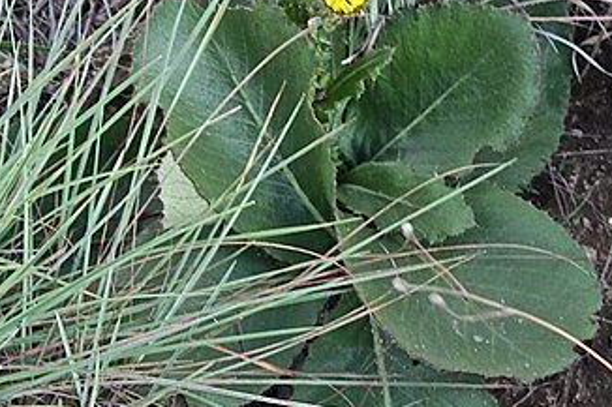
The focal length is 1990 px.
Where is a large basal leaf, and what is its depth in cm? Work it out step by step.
Pixel: (243, 117)
Edge pixels: (175, 0), (316, 250)
Size in the image = sqrt((316 - 175)^2 + (250 - 0)^2) = 287 px
Real size ≈ 16.0 cm
Distance from the camera = focal length * real size / size in the image = 1990 * 16.0 / 287 = 110.9 cm
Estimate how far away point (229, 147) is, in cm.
111.2
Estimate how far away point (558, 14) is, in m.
1.225
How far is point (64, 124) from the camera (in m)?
1.051
